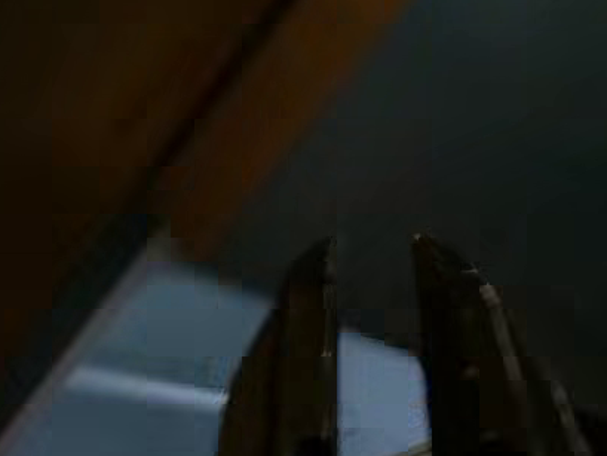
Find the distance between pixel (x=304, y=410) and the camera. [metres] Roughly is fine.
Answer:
0.07 m
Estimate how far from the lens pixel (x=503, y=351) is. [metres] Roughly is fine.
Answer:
0.08 m
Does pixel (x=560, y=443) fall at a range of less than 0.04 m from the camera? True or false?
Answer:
false
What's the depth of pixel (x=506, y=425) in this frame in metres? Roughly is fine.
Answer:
0.07 m
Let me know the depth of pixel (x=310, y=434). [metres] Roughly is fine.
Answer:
0.07 m
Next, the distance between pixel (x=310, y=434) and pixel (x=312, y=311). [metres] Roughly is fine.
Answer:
0.02 m
